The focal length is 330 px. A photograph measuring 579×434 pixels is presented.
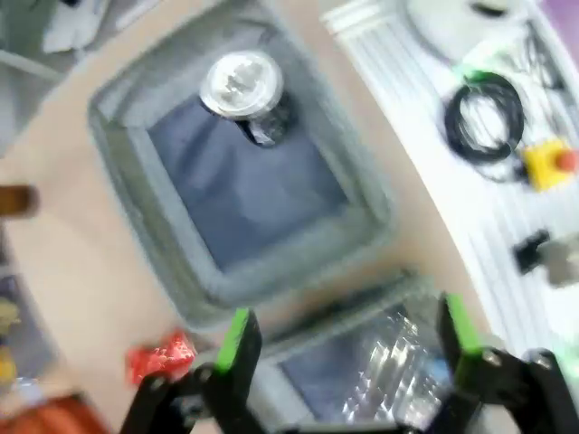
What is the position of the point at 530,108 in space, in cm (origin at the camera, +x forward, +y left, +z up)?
(42.1, -40.4, 18.9)

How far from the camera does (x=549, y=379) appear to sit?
6.6 centimetres

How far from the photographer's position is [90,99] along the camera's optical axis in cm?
28.6

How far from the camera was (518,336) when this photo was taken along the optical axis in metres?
0.469

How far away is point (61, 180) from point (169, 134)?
199 millimetres

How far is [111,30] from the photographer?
4.143ft

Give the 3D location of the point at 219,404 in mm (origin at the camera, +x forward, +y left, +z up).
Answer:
(83, 20, -53)

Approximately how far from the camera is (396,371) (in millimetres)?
329

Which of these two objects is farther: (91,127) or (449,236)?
(449,236)

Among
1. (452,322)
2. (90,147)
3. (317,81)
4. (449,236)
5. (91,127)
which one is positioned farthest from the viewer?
(90,147)

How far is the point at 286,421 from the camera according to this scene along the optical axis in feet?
1.116

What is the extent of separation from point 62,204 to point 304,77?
0.373 metres

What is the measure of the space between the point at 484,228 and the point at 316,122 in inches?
13.21

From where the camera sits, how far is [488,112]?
1.403 feet

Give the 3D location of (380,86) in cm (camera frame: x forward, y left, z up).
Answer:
(46.6, -14.0, 21.0)

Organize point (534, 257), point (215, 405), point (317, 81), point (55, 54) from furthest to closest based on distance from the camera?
point (55, 54) → point (534, 257) → point (317, 81) → point (215, 405)

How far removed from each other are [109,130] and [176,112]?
83mm

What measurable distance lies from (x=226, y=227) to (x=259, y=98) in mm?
168

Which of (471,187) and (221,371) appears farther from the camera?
(471,187)

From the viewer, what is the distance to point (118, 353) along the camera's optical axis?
0.400 metres

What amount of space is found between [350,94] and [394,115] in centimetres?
16.1

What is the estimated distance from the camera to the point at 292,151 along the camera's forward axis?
0.345 m

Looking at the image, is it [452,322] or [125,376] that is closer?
[452,322]
